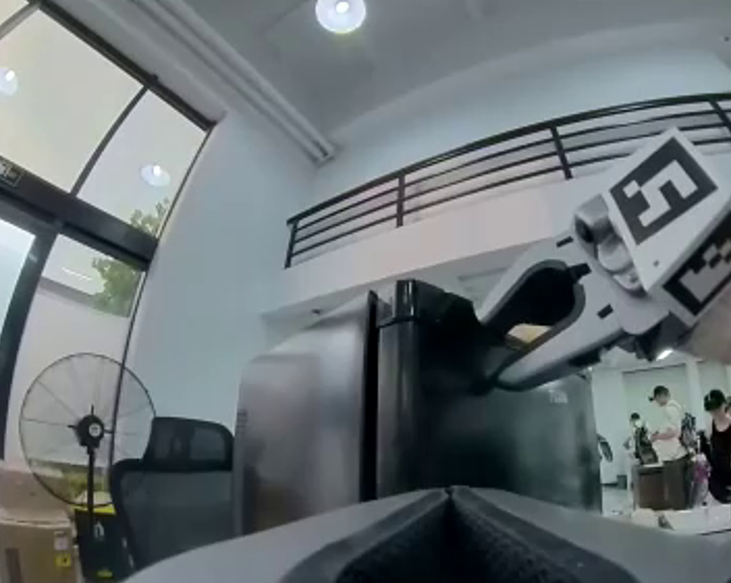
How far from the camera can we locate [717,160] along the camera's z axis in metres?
1.267

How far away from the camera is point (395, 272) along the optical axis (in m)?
2.586

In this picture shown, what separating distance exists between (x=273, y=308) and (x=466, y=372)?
3398 mm

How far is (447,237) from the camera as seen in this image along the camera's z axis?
2.393 metres

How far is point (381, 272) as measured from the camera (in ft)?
8.788

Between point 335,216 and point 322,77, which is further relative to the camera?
point 322,77

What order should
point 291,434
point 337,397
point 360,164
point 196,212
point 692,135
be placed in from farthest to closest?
point 360,164
point 196,212
point 692,135
point 291,434
point 337,397

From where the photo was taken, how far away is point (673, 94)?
180.3 cm

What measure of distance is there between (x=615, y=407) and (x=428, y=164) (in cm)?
595.4

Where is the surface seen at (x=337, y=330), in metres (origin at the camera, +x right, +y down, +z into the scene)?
(-0.023, 0.032, 0.258)

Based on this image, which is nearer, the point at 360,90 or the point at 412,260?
the point at 412,260

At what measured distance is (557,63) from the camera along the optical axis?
2705 millimetres

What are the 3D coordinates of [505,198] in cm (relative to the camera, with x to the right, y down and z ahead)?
(102.9, -74.5, 220.3)

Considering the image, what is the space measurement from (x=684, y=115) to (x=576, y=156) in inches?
43.20

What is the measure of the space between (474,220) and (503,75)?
7.345ft

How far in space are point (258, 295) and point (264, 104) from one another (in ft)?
7.659

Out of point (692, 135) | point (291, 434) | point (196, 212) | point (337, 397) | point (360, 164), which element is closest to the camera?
point (337, 397)

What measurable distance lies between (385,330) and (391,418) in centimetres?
5.9

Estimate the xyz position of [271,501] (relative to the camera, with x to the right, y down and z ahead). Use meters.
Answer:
(-0.109, 0.211, 0.286)

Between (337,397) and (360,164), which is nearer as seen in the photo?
(337,397)

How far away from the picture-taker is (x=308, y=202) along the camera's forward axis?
13.910 feet

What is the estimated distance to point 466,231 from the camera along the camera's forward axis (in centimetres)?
231.1

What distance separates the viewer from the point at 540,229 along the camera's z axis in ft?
6.376
